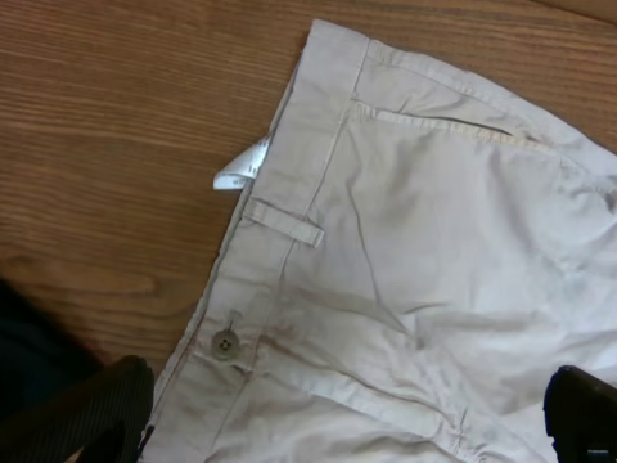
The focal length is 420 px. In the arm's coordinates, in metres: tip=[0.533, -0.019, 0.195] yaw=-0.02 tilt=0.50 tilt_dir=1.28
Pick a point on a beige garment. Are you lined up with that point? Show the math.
Beige garment: pixel (458, 256)
Going straight down, the gripper lands at: (310, 286)
Gap right in the picture ≈ 0.107 m
Gap up in the picture ≈ 0.021 m
Picture right, in the arm's axes = (cos(yaw), sin(yaw)) = (cos(-0.02), sin(-0.02)) = (1.000, -0.020)
Picture up, in the arm's axes = (-sin(yaw), cos(yaw)) = (0.020, 1.000)
Move = gap right * picture right + gap up * picture up = 0.107 * (1.000, -0.020) + 0.021 * (0.020, 1.000) = (0.107, 0.019) m
Goal = tip + move = (0.533, -0.019) + (0.107, 0.019) = (0.640, 0.000) m
Distance to move = sqrt(0.107^2 + 0.019^2) = 0.109 m
Lined up (within 0.02 m)? 0.109 >= 0.02, so no
